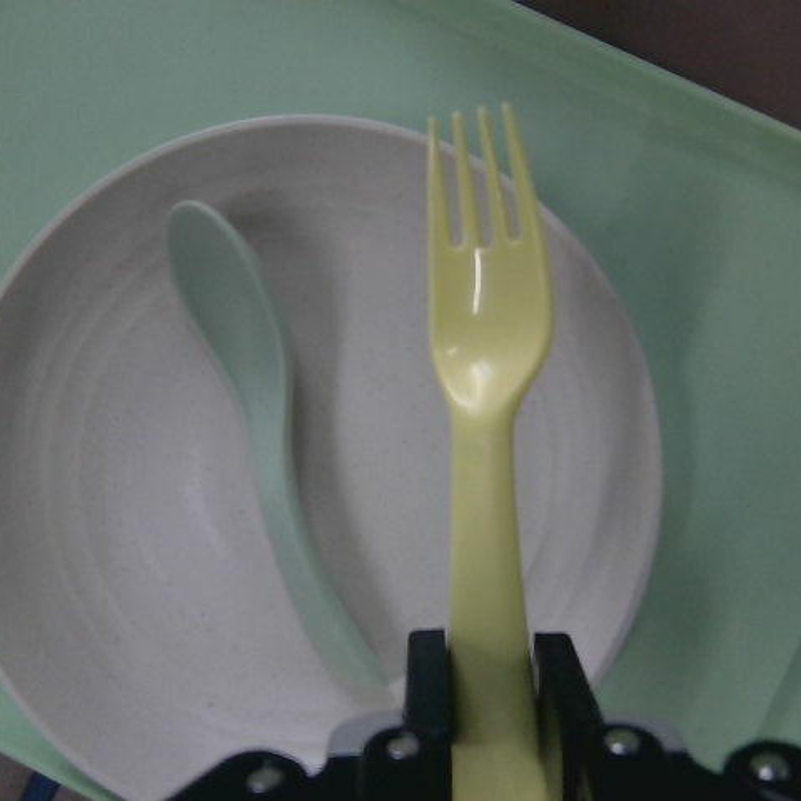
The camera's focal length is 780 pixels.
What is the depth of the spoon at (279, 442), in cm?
23.4
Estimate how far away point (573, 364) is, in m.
0.231
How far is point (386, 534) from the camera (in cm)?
23.5
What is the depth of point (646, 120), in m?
0.240
